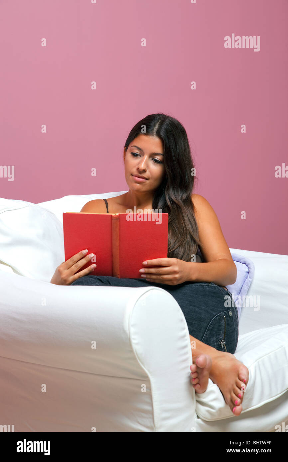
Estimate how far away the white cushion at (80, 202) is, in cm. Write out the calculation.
Edges: (50, 211), (125, 192)
Physical size ~ 32.4 cm
Size in pixels = sqrt((125 - 50)**2 + (211 - 192)**2) = 77 px
Focal length ~ 430 px
Depth = focal length * physical size / size in pixels = 430 * 32.4 / 77 = 180.9 cm
